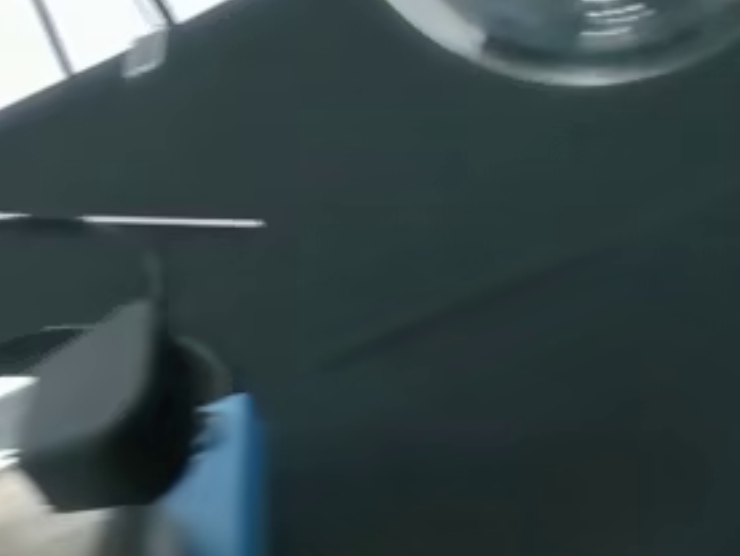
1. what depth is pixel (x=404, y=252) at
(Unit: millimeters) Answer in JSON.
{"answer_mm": 538}
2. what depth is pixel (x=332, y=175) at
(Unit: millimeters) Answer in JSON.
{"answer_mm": 606}
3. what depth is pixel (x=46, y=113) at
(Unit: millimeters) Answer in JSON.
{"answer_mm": 800}
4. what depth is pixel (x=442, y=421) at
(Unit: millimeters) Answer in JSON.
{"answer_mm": 453}
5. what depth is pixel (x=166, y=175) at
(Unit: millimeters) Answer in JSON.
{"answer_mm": 676}
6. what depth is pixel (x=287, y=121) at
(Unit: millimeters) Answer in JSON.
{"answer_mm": 665}
